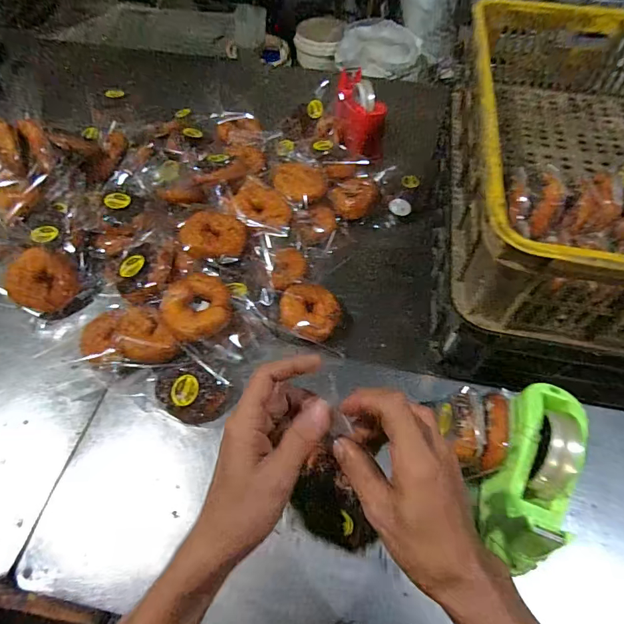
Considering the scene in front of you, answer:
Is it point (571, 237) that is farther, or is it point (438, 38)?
point (438, 38)

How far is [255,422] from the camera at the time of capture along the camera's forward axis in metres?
0.29

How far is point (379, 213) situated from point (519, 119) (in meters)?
0.31

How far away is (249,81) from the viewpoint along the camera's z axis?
224.3 cm

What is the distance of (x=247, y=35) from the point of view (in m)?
2.12

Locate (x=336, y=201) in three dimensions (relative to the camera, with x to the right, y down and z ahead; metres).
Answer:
(0.047, -0.207, 0.780)

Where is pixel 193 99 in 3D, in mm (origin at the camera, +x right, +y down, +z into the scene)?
(-581, -1045, 2058)

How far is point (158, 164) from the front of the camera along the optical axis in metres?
0.84

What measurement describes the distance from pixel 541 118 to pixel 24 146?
3.058 feet

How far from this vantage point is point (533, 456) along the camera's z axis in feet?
1.48

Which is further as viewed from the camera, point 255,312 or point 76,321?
point 76,321

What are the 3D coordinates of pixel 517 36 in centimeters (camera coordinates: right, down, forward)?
(37.2, -49.7, 75.6)

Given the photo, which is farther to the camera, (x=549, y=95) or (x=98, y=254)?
(x=549, y=95)

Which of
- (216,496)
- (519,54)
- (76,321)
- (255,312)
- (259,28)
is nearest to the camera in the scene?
(216,496)

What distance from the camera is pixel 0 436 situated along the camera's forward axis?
22.06 inches

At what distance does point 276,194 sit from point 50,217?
376 mm

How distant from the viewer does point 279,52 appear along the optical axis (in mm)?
2171

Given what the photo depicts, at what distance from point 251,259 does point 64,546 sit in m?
0.44

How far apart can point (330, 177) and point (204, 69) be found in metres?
1.72

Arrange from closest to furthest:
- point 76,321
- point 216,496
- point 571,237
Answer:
point 216,496 → point 571,237 → point 76,321

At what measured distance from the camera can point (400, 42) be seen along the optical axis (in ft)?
7.51

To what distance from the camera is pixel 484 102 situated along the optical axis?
20.93 inches

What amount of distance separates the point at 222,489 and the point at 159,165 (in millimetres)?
732
